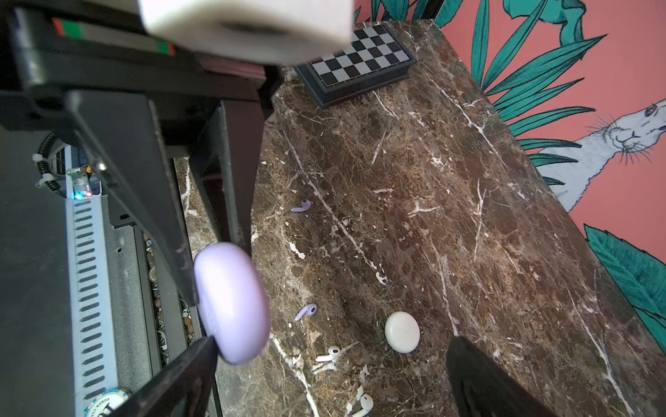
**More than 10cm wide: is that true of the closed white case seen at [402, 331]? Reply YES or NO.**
NO

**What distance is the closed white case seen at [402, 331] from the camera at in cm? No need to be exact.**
about 32cm

